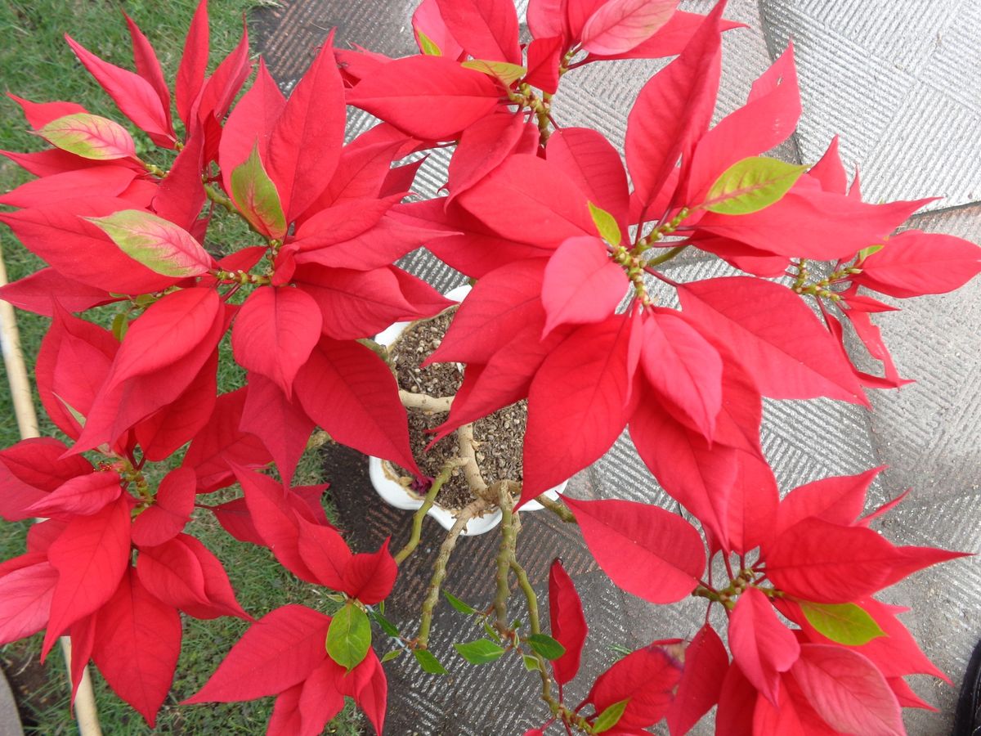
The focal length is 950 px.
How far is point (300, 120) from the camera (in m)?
0.532
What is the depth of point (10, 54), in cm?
111.1
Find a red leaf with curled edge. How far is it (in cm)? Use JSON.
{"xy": [772, 337], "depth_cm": 51.0}
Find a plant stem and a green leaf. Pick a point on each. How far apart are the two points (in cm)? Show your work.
Plant stem: at (441, 567), depth ≈ 74.9 cm
Green leaf: at (155, 242), depth ≈ 50.0 cm
Gap in the image plane ≈ 26.2 cm
Depth gap = 74.9 − 50.0 = 24.9 cm
Total distance = √(gap in the image plane² + depth gap²) = √(26.2² + 24.9²) = 36.1 cm
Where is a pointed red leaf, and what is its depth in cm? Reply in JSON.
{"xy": [269, 657], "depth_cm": 61.2}
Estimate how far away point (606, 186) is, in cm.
54.2
